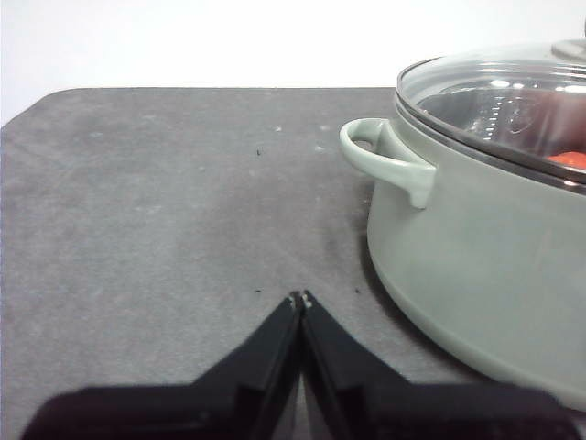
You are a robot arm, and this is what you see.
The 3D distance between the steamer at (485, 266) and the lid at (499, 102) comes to 7.3 in.
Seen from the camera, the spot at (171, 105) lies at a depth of 25.6 in.
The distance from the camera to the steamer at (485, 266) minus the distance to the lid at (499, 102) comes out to -5.0 in.
